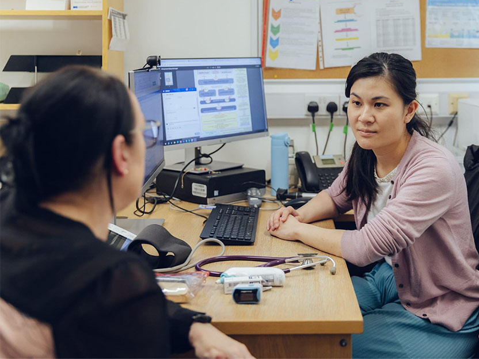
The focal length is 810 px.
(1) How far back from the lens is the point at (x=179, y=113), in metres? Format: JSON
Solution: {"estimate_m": 2.674}
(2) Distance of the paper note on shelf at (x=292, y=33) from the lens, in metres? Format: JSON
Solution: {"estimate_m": 3.059}
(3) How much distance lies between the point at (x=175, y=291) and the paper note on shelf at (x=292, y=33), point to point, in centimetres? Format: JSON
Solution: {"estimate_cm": 144.8}
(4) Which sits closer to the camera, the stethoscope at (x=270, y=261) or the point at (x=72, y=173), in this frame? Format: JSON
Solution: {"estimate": "point at (x=72, y=173)"}
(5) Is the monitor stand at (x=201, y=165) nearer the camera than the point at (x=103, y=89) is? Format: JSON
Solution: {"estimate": false}
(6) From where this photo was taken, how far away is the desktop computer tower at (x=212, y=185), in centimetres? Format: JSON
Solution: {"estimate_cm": 262.5}
